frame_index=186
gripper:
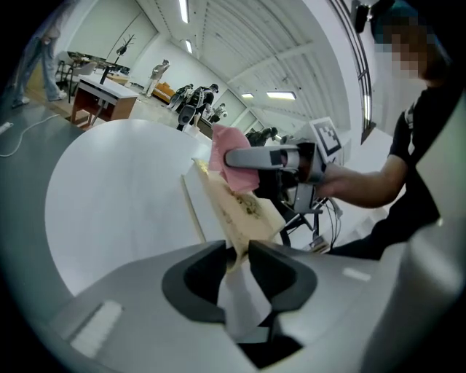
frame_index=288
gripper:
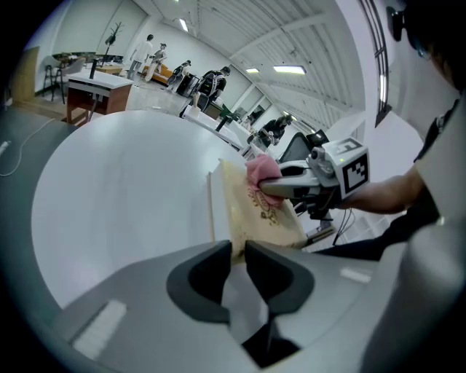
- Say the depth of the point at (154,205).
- 5 in
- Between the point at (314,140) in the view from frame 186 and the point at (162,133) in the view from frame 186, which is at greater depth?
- The point at (162,133) in the view from frame 186
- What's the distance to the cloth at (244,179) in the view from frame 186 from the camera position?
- 7 in
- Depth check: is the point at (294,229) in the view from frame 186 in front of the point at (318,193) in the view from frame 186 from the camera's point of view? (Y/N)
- N
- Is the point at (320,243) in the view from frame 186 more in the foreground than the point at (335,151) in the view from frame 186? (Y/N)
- N
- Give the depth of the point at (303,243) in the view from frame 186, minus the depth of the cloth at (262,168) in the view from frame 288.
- 39 in
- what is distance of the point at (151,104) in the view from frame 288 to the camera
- 76 in
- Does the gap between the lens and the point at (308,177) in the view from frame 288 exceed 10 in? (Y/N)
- N
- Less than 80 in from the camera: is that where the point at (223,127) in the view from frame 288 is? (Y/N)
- Y
